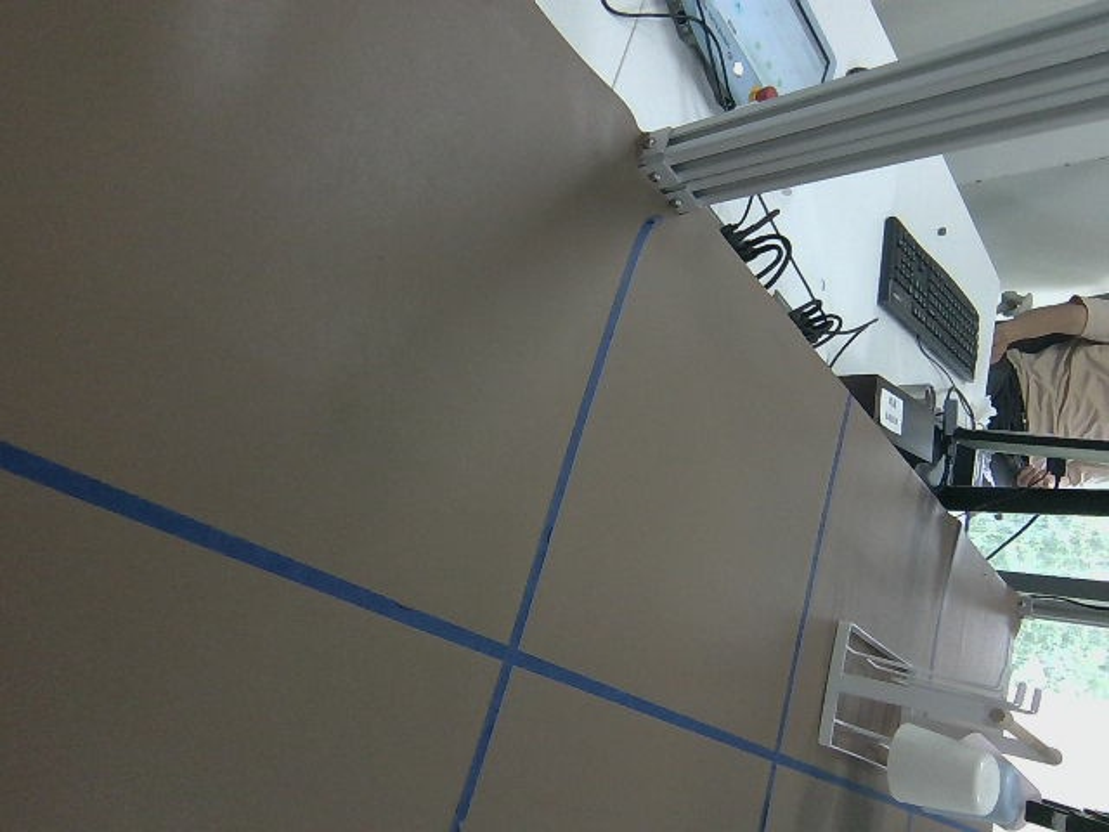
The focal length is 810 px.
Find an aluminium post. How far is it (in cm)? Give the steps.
Pixel: (815, 122)
Edges: (871, 70), (898, 161)
Apparent size = sqrt((898 - 871)^2 + (161 - 70)^2) = 95 px
Physical size: about 6.2 cm
Depth = focal length * physical size / apparent size = 810 * 6.2 / 95 = 52.9 cm
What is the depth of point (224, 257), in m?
0.386
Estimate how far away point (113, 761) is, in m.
0.347
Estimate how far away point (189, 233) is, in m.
0.373
